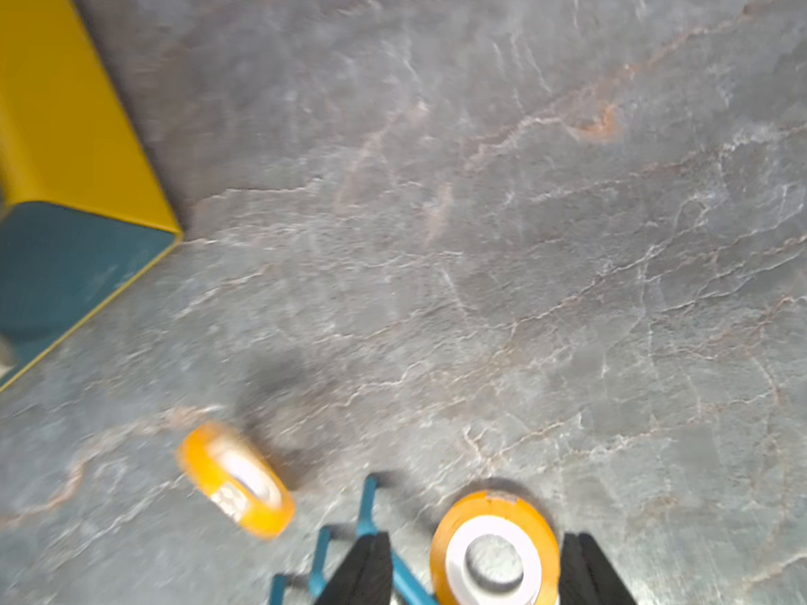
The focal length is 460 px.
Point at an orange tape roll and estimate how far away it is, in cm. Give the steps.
Pixel: (222, 462)
Edges: (192, 433), (286, 526)
Apparent size = √((286 − 192)² + (526 − 433)²) = 132 px
True size ≈ 5.4 cm
Distance from the camera = focal length × true size / apparent size = 460 × 5.4 / 132 = 18.8 cm
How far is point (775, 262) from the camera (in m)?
0.179
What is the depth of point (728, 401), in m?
0.180
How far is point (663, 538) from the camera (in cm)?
18.3
